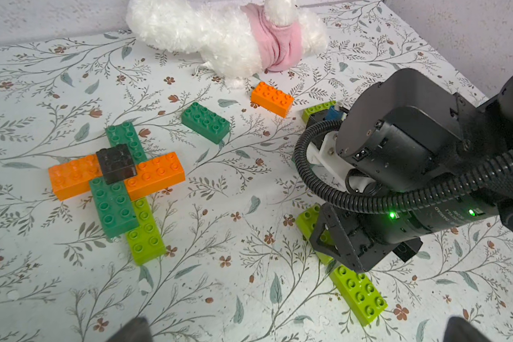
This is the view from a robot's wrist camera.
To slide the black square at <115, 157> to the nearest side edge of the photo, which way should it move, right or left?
left
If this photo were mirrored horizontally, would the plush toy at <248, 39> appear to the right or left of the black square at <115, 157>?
left
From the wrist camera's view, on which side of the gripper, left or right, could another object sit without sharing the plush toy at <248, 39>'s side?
right
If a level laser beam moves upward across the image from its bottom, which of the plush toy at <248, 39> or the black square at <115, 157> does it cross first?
the black square
